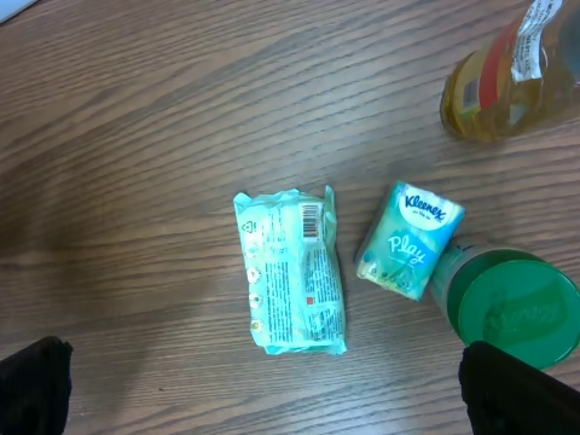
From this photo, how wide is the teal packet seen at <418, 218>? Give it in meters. It measures about 0.049m.
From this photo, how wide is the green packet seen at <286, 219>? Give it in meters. It measures about 0.069m.
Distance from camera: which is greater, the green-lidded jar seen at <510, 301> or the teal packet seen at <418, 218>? The teal packet is more distant.
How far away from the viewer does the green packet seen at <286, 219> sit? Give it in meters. Approximately 0.293m.
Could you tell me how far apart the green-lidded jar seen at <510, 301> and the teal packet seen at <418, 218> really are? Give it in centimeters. Best guess: 7.8cm.
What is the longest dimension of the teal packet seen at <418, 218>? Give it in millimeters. Probably 74mm.
